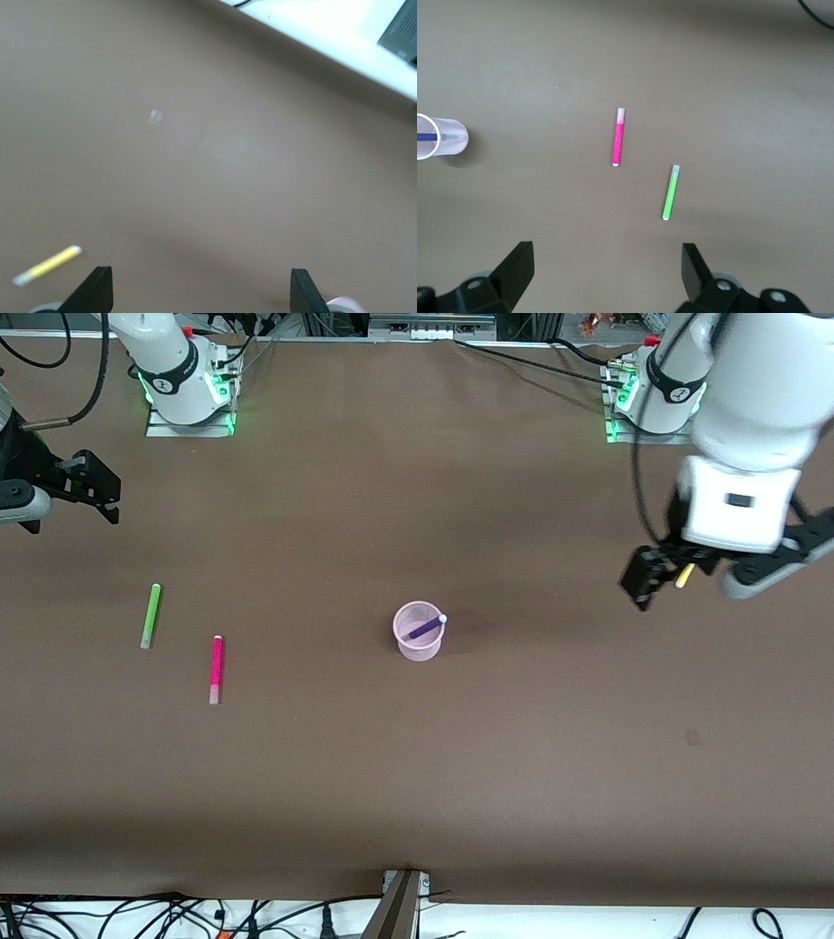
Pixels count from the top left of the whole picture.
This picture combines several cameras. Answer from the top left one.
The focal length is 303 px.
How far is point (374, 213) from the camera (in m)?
0.590
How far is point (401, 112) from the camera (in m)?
0.605
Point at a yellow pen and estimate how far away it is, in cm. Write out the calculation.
Location: (48, 265)
Endpoints: (14, 284), (80, 247)
Size in the image = √((80 - 14)² + (284 - 247)²) = 76 px
Real size ≈ 14.9 cm
Depth = focal length × real size / size in the image = 303 × 14.9 / 76 = 59.4 cm
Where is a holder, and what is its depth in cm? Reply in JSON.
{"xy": [352, 306], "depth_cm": 56.9}
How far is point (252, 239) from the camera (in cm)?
58.9
